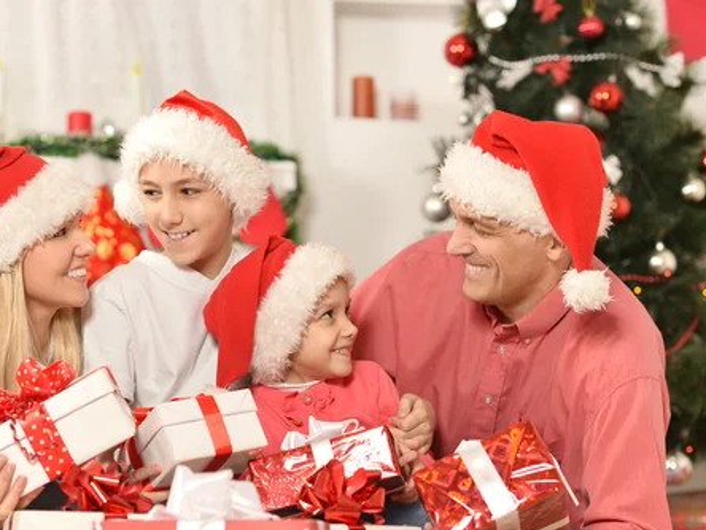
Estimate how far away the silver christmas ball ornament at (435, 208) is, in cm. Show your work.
Endpoints: (435, 193), (435, 223)
Actual span ≈ 11.1 cm
Apparent span = 223 - 193 = 30 px
Focal length ≈ 1110 px
Distance from the camera = focal length * actual span / apparent span = 1110 * 11.1 / 30 = 410.7 cm
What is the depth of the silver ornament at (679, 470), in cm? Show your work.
Endpoints: (678, 451), (678, 485)
Actual span ≈ 11.6 cm
Apparent span = 485 - 451 = 34 px
Distance from the camera = focal length * actual span / apparent span = 1110 * 11.6 / 34 = 378.7 cm
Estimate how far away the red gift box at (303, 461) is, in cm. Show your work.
Endpoints: (242, 477), (393, 444)
Actual span ≈ 28.7 cm
Apparent span = sqrt((393 - 242)^2 + (477 - 444)^2) = 155 px
Distance from the camera = focal length * actual span / apparent span = 1110 * 28.7 / 155 = 205.5 cm
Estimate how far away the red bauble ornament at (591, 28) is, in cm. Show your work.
Endpoints: (577, 28), (605, 28)
Actual span ≈ 9.6 cm
Apparent span = 605 - 577 = 28 px
Distance from the camera = focal length * actual span / apparent span = 1110 * 9.6 / 28 = 380.6 cm
